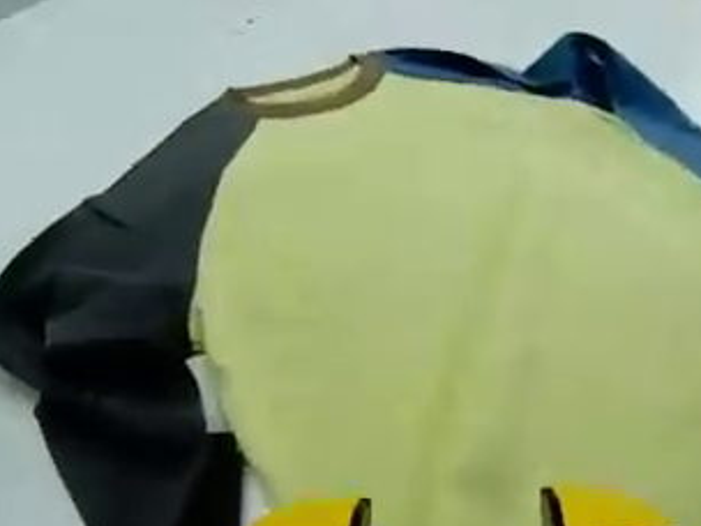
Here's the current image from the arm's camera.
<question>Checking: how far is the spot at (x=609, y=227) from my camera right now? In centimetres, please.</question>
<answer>26</answer>
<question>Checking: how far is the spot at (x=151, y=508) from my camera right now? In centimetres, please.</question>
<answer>16</answer>
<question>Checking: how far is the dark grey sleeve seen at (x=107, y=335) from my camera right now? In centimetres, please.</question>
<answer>18</answer>
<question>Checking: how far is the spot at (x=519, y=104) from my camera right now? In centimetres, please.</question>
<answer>36</answer>
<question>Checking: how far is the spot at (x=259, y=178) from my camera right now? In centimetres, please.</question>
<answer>29</answer>
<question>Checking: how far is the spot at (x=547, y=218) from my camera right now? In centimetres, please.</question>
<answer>27</answer>
